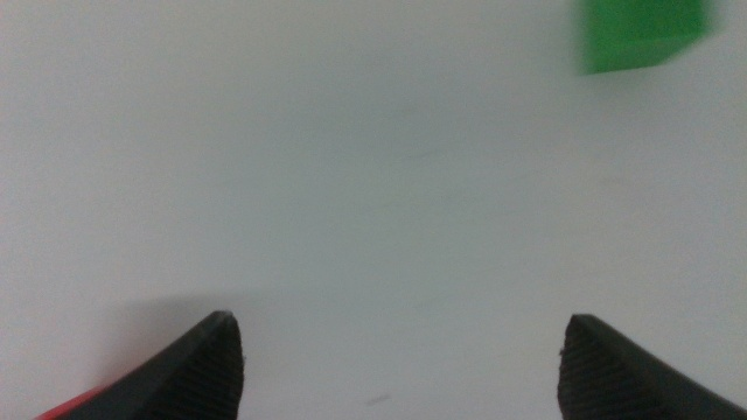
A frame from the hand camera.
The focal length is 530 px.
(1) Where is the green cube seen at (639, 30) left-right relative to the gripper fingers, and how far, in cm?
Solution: 13.3 cm right
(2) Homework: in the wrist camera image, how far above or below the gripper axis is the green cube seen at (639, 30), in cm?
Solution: 6.5 cm up
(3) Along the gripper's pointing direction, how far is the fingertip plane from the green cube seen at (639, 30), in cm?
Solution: 19.7 cm
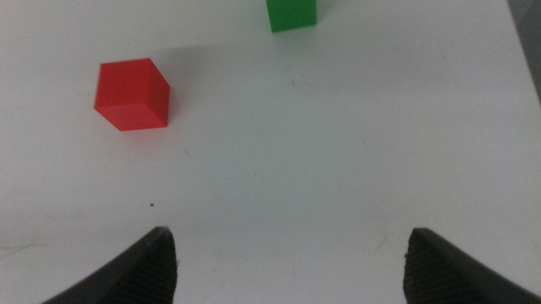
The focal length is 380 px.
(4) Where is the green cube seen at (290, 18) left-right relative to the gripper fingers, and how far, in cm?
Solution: 1.4 cm right
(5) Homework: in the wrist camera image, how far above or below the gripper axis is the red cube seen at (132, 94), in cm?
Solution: 0.1 cm up
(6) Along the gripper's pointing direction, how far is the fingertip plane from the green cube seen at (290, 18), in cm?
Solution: 32.9 cm
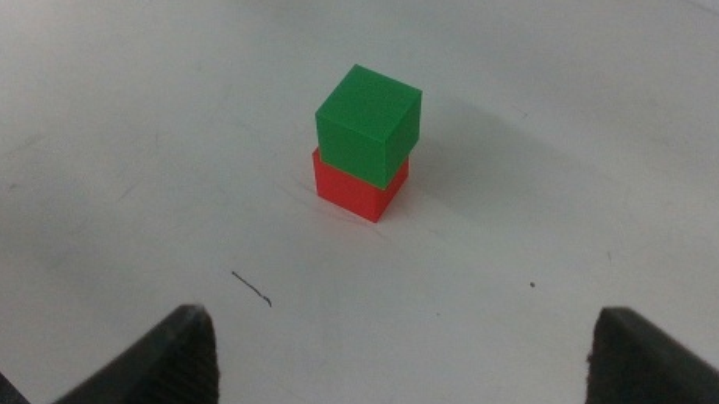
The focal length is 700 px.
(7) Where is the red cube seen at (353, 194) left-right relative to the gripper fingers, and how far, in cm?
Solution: 1.7 cm left
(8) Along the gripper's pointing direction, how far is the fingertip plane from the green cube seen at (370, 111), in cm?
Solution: 32.8 cm
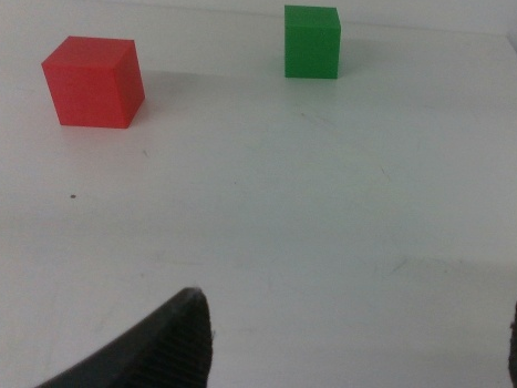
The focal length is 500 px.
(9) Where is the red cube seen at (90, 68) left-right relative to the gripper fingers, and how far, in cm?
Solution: 18.4 cm left
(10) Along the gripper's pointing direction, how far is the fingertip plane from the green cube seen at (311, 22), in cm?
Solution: 37.2 cm
